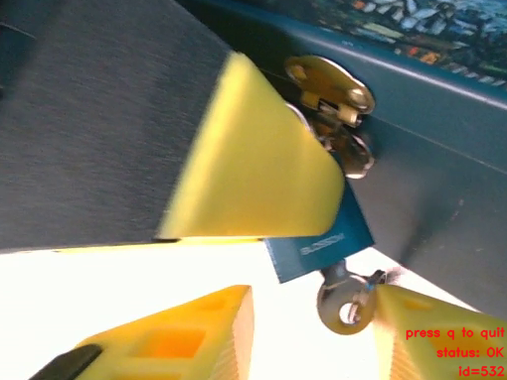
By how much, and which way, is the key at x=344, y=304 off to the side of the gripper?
Right 7 mm
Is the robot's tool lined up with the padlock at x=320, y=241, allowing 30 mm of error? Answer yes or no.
Yes
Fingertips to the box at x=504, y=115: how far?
Around 60 mm
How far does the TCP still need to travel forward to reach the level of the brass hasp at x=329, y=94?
Around 17 mm
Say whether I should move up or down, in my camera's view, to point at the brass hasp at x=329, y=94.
Up
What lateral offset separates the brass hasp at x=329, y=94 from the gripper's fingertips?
Right 4 mm
